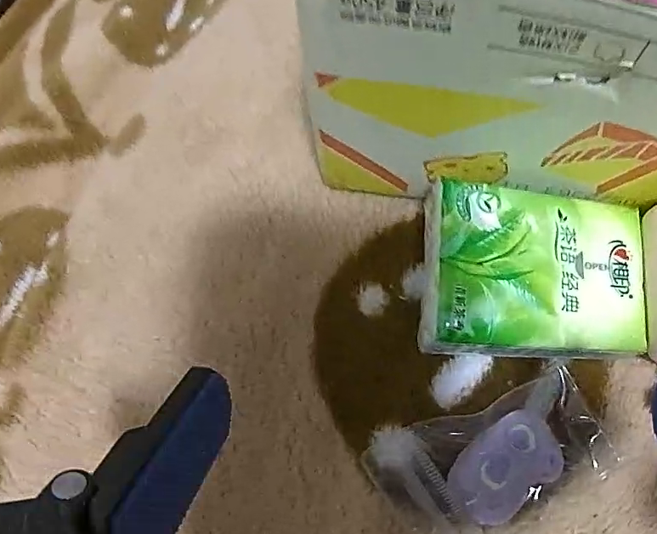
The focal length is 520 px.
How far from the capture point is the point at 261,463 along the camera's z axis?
17.2 cm

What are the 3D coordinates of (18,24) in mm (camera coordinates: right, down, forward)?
(-255, -175, 326)

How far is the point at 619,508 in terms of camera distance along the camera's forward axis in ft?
0.506

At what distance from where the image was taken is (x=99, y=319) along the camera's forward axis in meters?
0.195

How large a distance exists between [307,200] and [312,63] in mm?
78

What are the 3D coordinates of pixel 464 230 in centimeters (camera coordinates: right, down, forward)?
(4.1, -1.1, 15.5)

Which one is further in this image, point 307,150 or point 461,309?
point 307,150

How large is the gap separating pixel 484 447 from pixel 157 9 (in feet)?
0.898

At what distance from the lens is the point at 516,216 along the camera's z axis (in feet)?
0.514

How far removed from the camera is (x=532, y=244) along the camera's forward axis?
154 mm

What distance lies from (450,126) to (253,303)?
0.094 metres

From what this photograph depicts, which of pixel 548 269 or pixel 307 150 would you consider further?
pixel 307 150

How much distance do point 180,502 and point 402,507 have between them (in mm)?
95

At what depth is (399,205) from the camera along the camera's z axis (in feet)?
0.649

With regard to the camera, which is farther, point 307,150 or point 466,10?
point 307,150

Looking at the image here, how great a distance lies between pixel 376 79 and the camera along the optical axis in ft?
0.427

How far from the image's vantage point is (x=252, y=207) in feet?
0.668

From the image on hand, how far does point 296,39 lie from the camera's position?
235 millimetres

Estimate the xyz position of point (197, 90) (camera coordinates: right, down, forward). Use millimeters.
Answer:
(-64, -79, 230)

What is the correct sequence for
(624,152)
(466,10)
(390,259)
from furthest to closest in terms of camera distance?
(390,259) > (624,152) > (466,10)

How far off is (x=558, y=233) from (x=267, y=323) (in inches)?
4.14

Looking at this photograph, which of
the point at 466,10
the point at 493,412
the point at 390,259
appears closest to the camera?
the point at 466,10
